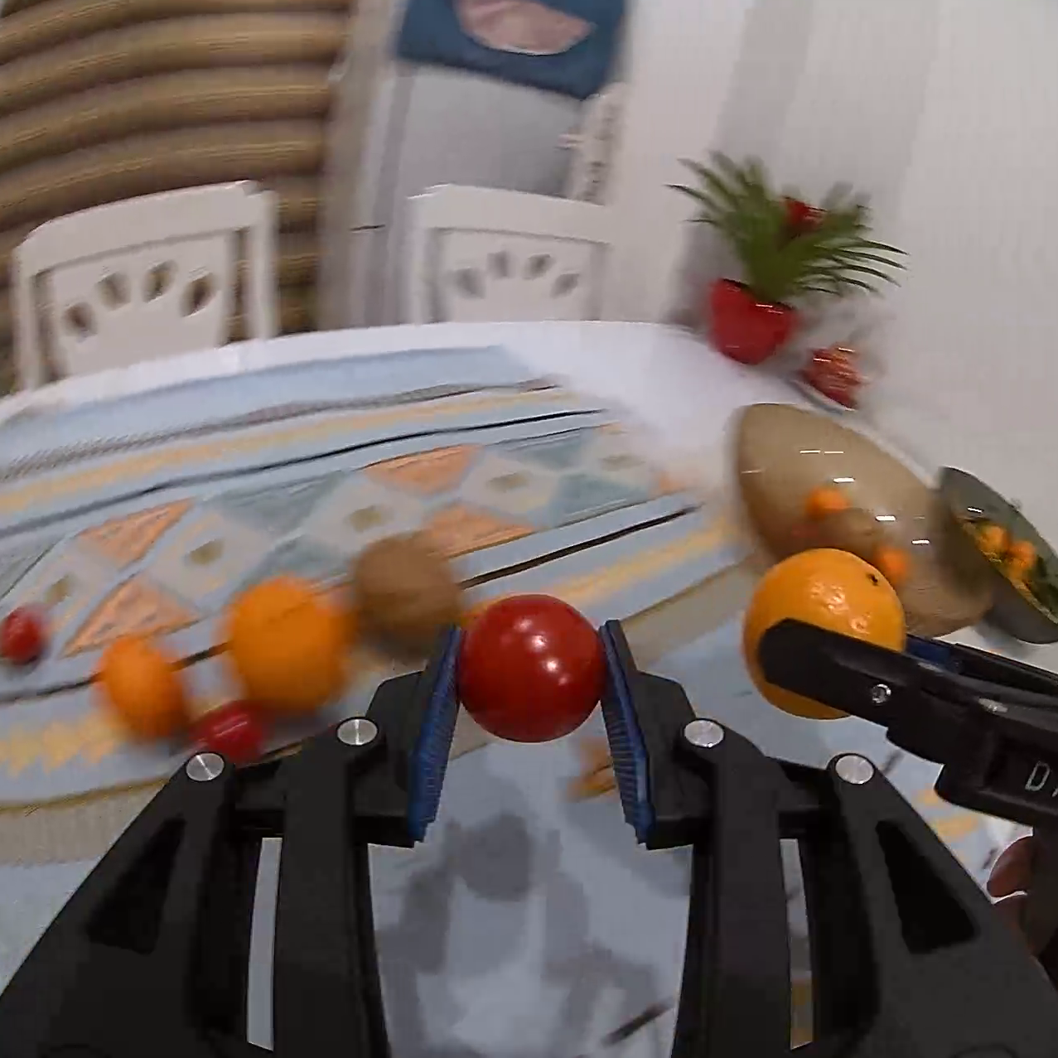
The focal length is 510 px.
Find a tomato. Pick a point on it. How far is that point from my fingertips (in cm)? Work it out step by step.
Where the fingertips would meet: pixel (526, 645), depth ~ 13.1 cm
Tomato: pixel (529, 659), depth ~ 10.1 cm
Forward = object depth - fingertip depth = 10.1 - 13.1 = -3.0 cm
Right of the fingertips ~ 0.1 cm
Down from the fingertips ~ -0.5 cm
Total distance = sqrt(forward**2 + right**2 + down**2) = sqrt((-3.0)**2 + 0.1**2 + (-0.5)**2) = 3.0 cm
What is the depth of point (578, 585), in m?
0.295
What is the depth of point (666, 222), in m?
0.748
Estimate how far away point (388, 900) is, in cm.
14.6
